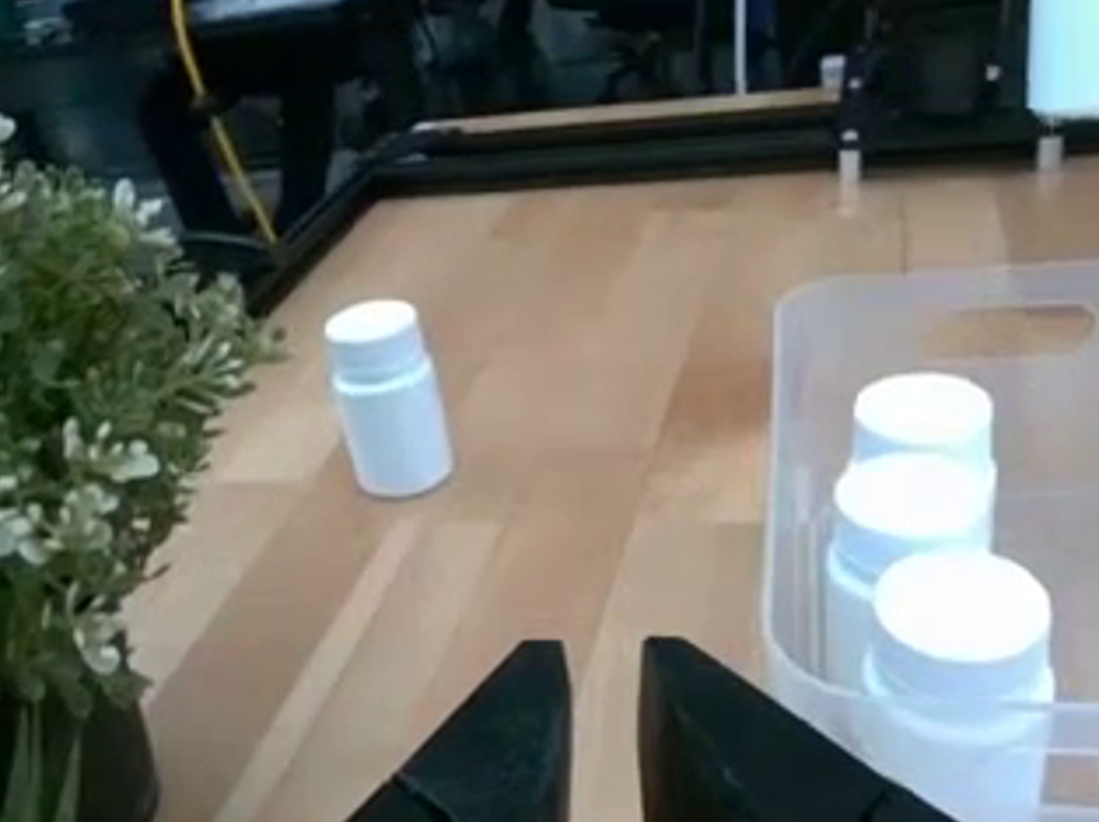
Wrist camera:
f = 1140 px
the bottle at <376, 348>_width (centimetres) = 4
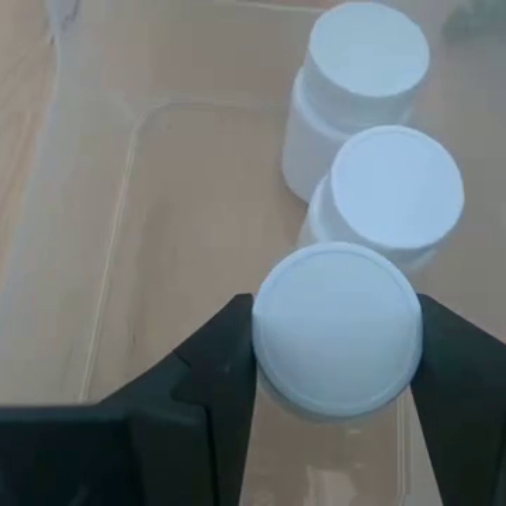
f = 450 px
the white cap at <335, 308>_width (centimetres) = 3
